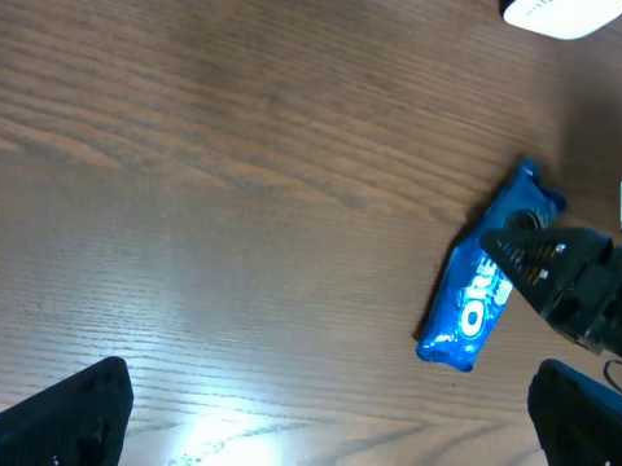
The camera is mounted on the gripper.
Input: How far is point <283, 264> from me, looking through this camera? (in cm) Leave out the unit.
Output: 33
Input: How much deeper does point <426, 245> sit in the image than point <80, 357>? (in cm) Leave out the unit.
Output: 6
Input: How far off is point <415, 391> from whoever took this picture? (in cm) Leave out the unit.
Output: 37
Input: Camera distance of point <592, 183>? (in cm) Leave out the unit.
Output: 40
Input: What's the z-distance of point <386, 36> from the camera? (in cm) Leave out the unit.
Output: 34
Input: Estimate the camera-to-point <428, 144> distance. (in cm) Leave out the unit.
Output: 35
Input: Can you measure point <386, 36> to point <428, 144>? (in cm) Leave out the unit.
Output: 9
